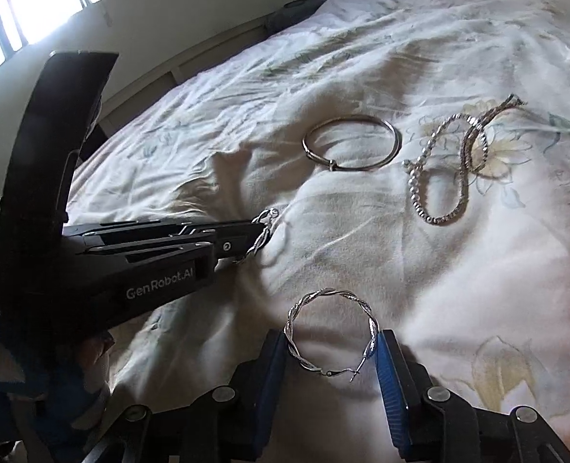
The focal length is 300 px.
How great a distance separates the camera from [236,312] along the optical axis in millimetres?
144

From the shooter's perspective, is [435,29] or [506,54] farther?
[435,29]

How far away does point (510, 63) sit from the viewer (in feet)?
0.78

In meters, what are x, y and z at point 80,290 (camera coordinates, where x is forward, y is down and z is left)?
(0.077, 0.016, 0.065)

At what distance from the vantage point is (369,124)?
0.21 metres

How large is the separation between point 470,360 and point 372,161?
0.14 meters

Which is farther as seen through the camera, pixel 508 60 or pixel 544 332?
pixel 508 60

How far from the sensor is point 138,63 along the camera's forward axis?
117.3 cm

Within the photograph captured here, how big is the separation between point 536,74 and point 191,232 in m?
0.37

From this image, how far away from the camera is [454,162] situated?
158mm

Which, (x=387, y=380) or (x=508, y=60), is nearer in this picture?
(x=387, y=380)

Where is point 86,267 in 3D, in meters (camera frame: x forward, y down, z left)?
(0.085, 0.010, 0.068)

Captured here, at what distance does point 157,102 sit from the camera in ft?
2.61

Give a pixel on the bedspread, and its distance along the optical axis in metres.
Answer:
[517, 295], 0.087 metres

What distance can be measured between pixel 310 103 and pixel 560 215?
20.1 cm

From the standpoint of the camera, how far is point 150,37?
1.16 meters

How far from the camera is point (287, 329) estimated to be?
5.01 inches
